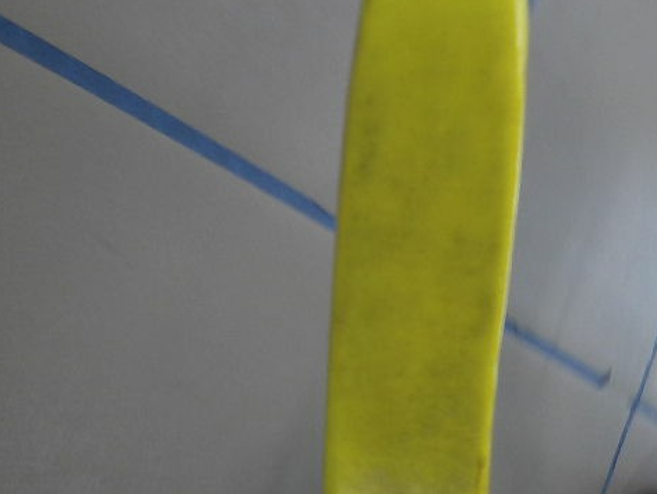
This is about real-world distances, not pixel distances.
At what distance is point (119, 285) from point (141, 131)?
7.3 cm

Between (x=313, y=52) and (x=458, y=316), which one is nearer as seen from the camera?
(x=458, y=316)

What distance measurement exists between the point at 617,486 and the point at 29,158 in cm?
67.6

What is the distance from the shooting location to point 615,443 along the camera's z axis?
2.225ft

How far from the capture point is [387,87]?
0.327 feet

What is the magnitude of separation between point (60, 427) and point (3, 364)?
1.64 inches

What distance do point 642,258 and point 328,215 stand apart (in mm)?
421

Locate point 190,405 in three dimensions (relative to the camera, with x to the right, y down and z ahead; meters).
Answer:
(-0.073, 0.084, 0.346)

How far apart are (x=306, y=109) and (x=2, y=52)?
0.155m

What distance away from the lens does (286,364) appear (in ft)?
1.257

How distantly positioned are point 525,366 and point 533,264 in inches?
3.46

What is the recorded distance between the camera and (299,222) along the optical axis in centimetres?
37.3

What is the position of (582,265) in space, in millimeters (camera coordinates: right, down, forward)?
(230, 17, 580)

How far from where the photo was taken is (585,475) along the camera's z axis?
0.645 meters

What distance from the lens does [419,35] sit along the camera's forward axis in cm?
9.8

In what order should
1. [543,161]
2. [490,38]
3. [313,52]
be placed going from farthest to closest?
[543,161]
[313,52]
[490,38]

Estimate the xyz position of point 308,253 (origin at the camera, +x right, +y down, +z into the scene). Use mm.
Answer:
(-11, 4, 381)

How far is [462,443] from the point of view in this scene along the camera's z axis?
0.351ft

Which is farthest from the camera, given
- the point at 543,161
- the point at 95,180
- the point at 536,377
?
the point at 536,377

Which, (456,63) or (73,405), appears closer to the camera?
(456,63)

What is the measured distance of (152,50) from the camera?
30.5 cm

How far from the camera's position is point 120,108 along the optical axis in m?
0.299
